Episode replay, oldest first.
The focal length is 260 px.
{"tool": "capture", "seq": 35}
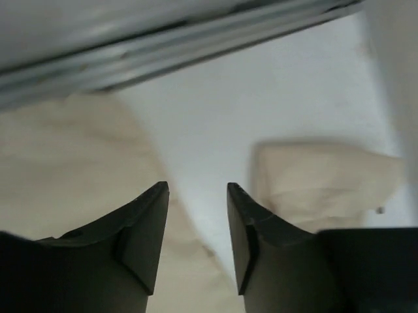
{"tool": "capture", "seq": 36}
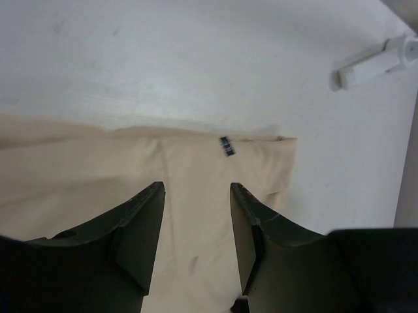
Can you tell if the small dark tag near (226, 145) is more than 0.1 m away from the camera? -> Yes
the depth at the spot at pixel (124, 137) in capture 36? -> 0.230 m
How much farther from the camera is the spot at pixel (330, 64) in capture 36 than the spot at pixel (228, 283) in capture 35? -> 0.060 m
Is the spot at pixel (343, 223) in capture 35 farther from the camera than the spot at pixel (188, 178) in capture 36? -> Yes
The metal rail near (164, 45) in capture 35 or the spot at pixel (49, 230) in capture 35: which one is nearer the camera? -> The spot at pixel (49, 230) in capture 35
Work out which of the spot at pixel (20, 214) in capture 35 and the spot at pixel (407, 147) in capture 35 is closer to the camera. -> The spot at pixel (20, 214) in capture 35
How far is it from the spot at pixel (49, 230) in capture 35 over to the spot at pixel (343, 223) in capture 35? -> 0.376 m
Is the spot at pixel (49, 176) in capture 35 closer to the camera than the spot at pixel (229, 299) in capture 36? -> Yes
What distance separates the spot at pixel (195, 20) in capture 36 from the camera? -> 0.254 m
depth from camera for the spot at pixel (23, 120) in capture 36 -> 0.189 m
